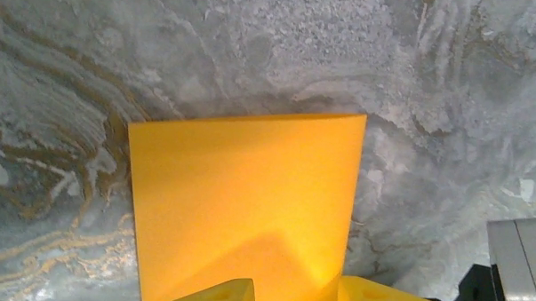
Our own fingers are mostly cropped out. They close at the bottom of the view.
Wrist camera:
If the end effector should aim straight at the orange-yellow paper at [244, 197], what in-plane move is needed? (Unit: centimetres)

left: 2.0 centimetres, up: 0.0 centimetres

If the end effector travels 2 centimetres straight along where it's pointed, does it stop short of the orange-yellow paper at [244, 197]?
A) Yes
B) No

A)

